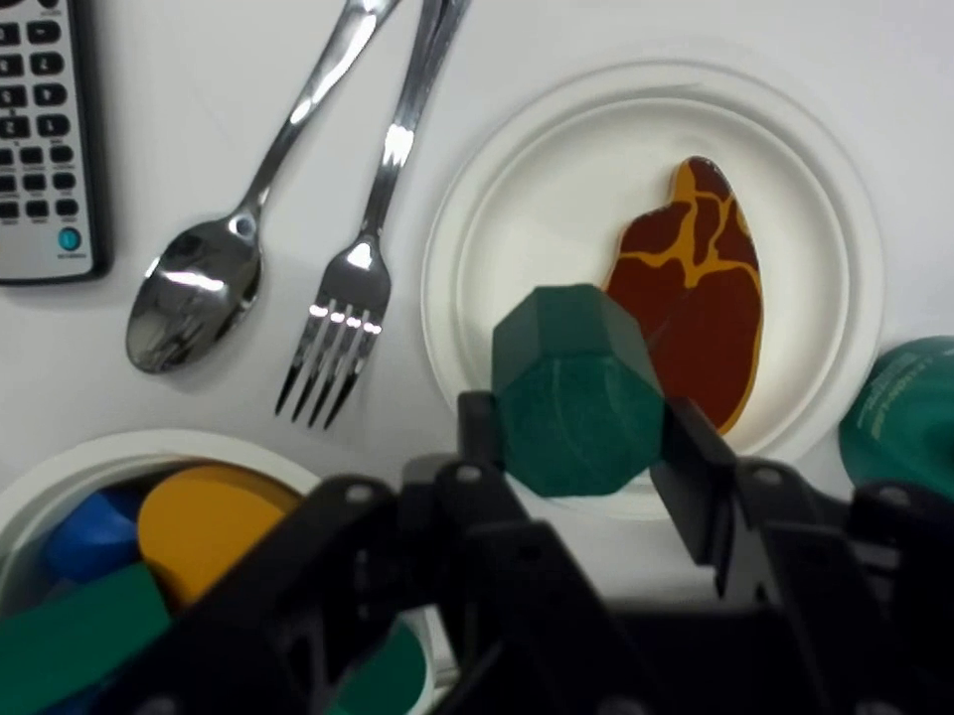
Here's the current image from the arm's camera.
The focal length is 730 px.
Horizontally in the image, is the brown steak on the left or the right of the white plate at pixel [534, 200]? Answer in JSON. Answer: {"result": "right"}
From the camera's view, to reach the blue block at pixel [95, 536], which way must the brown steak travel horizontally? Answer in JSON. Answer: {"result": "left"}
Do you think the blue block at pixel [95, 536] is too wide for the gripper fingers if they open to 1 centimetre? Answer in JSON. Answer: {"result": true}
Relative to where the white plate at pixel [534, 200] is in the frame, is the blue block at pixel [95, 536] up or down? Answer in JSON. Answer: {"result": "down"}
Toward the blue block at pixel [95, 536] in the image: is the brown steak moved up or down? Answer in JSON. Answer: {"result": "down"}
